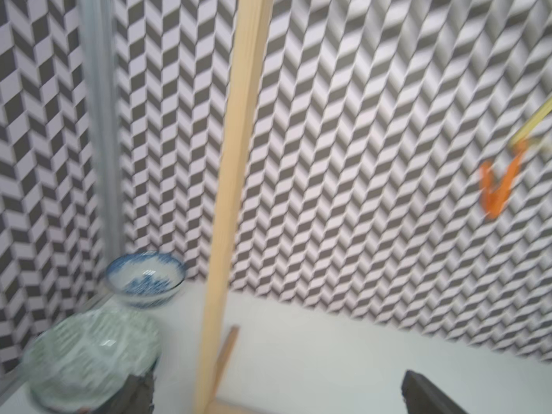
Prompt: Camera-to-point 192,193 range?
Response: I'd estimate 18.5 inches.

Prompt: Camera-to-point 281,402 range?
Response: 12.7 inches or so.

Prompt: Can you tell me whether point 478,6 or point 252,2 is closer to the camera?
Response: Point 252,2 is nearer.

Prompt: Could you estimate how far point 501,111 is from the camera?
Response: Roughly 15.6 inches.

